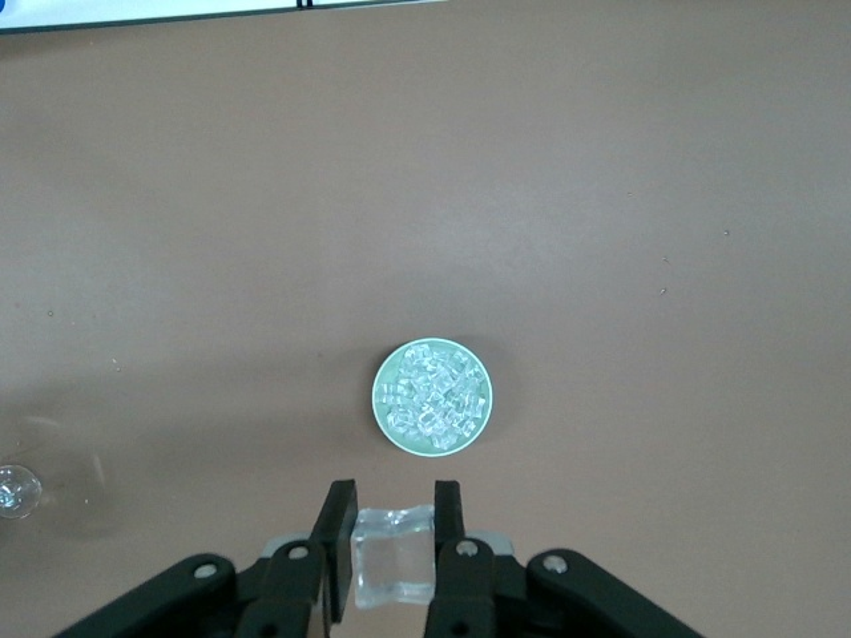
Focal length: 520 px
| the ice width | 11.5 cm. |
